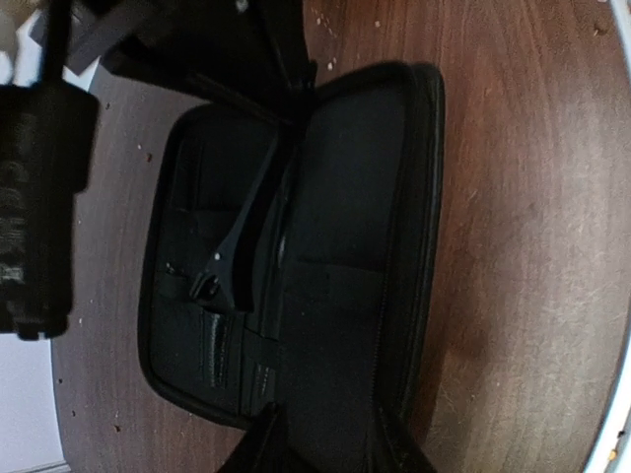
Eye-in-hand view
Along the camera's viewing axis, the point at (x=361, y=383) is 143 millimeters out.
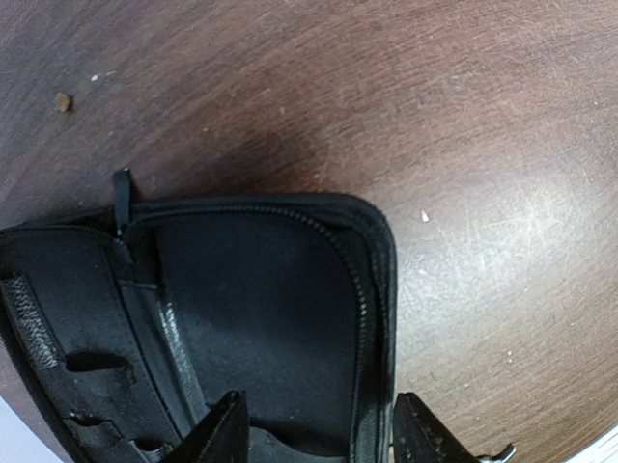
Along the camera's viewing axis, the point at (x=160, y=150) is 116 millimeters out.
